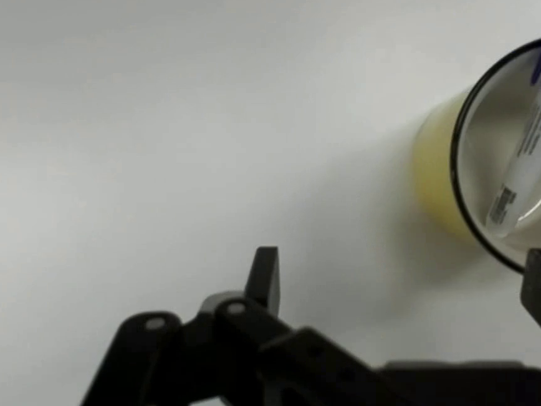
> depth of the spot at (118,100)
262 millimetres
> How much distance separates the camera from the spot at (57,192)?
267 millimetres
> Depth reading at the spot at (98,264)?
269 millimetres
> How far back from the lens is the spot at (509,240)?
228 millimetres
